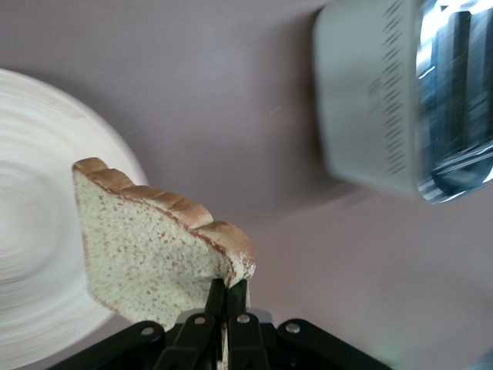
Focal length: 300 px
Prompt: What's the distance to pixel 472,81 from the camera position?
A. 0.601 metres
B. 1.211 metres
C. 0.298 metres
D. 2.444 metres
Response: C. 0.298 metres

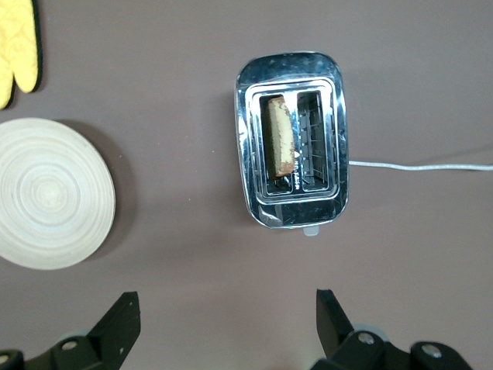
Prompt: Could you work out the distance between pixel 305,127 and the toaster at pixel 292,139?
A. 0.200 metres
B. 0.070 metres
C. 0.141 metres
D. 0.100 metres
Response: C. 0.141 metres

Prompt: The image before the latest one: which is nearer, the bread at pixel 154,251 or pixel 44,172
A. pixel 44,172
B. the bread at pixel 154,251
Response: B. the bread at pixel 154,251

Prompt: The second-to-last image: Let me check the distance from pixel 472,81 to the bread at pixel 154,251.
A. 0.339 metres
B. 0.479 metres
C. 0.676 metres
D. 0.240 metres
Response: A. 0.339 metres

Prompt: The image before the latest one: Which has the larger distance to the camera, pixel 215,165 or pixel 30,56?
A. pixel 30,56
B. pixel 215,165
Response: B. pixel 215,165

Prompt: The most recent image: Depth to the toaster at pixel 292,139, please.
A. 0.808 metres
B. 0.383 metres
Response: B. 0.383 metres

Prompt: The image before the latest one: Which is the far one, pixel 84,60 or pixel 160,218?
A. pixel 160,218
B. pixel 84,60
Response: B. pixel 84,60

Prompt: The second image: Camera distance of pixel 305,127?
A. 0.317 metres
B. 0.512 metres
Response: B. 0.512 metres

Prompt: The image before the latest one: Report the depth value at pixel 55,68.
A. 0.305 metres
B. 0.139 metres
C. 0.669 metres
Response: A. 0.305 metres

